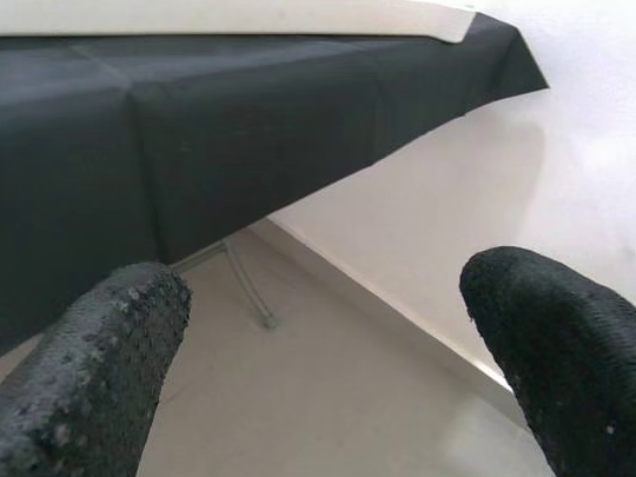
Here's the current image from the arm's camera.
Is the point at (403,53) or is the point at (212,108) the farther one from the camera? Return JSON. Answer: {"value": "point at (403,53)"}
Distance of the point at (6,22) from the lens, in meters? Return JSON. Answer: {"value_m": 0.211}
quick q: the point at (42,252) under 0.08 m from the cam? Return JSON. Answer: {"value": false}
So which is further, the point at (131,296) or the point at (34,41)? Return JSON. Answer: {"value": "point at (34,41)"}
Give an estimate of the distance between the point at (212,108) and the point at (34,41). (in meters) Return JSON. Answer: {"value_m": 0.089}
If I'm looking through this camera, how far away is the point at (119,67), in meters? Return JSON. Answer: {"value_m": 0.224}
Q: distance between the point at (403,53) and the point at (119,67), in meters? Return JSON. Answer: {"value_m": 0.258}
